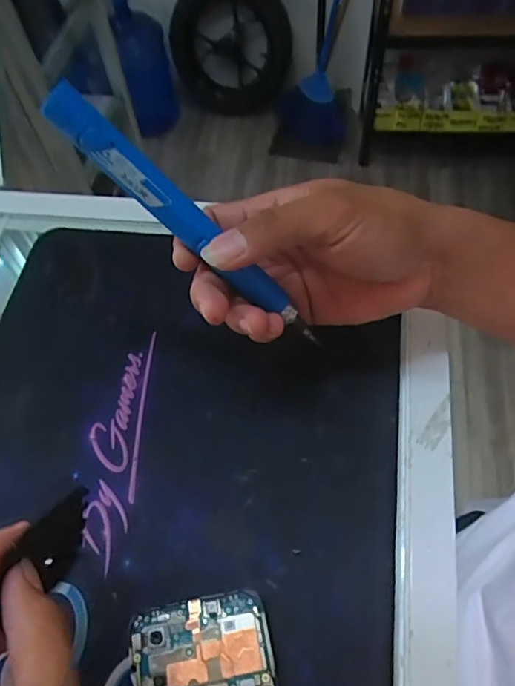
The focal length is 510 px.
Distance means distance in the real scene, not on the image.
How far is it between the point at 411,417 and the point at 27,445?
9.98 inches

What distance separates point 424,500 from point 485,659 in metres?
0.088

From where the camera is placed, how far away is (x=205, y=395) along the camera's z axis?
0.342 metres

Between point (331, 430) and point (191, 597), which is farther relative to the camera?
point (331, 430)

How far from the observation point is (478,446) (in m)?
1.427

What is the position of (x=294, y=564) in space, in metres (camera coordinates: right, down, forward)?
(0.021, 0.126, 0.286)

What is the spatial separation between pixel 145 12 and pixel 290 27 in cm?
43.9

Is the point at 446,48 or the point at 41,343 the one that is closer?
the point at 41,343

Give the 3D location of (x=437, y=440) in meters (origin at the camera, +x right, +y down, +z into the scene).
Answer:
(0.113, 0.062, 0.323)

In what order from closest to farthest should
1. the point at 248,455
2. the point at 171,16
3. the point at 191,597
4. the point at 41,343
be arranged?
the point at 191,597 → the point at 248,455 → the point at 41,343 → the point at 171,16

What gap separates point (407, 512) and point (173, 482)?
0.143 meters

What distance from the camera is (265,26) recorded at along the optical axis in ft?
5.503

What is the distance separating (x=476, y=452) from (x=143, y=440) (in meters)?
1.305

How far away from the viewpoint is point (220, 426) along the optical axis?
1.094 ft

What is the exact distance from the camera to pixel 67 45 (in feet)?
4.919

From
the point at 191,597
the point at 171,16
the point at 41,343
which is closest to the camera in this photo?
the point at 191,597

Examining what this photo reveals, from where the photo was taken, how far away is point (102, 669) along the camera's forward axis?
26.3cm

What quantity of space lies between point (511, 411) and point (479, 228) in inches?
51.16

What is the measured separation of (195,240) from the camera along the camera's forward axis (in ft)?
0.861

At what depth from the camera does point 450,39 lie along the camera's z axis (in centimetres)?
165.2

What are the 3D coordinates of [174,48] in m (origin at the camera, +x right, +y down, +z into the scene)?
(-0.271, -0.959, 1.708)

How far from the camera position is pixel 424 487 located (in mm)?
308

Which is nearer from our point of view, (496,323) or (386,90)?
(496,323)
